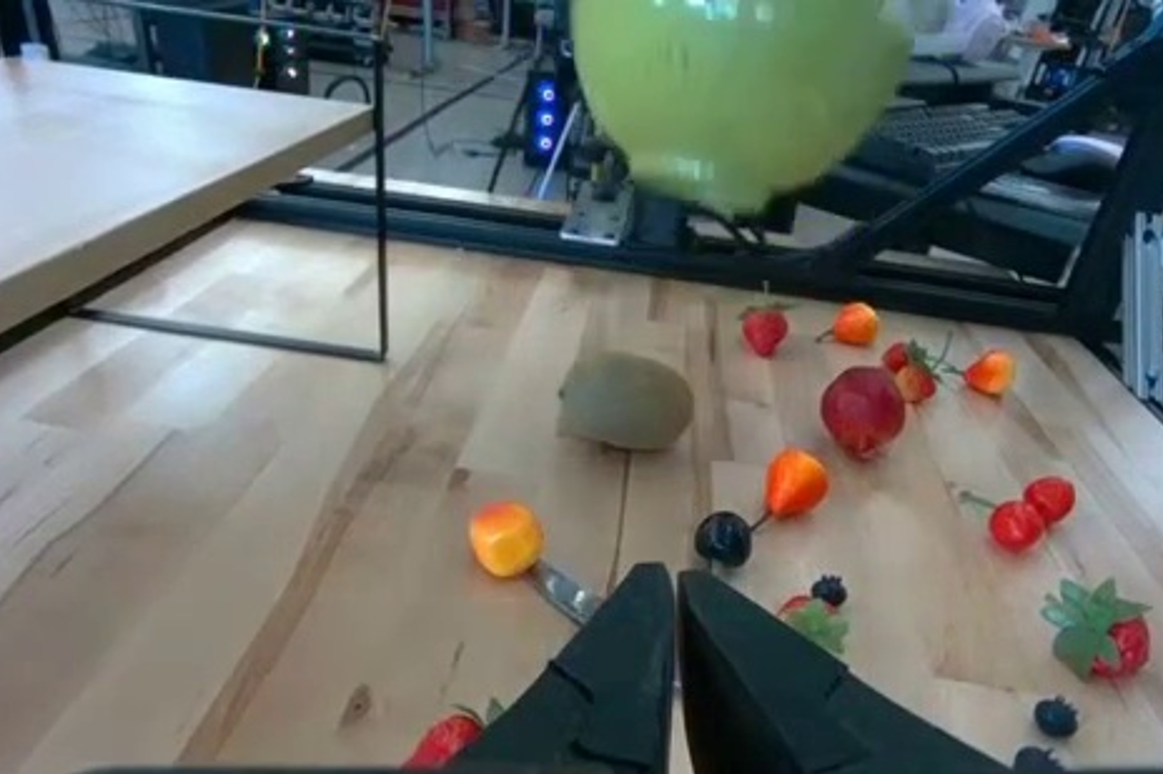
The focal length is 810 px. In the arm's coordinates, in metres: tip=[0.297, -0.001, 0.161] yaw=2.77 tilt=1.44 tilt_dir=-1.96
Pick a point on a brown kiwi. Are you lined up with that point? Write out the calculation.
Brown kiwi: at (625, 399)
Spot straight below the gripper: below the picture
Error right in the picture ≈ 0.013 m
Error up in the picture ≈ 0.301 m
Picture right, in the arm's axes = (cos(yaw), sin(yaw)) = (cos(2.77), sin(2.77)) = (-0.932, 0.363)
Picture up, in the arm's axes = (-sin(yaw), cos(yaw)) = (-0.363, -0.932)
Move = error right × picture right + error up × picture up = 0.013 × (-0.932, 0.363) + 0.301 × (-0.363, -0.932) = (-0.121, -0.276) m
New position = tip + move = (0.297, -0.001) + (-0.121, -0.276) = (0.176, -0.277) m
Distance to move = √((-0.121)² + (-0.276)²) = 0.301 m
Lined up (within 0.02 m)? 0.301 ≥ 0.02, so no
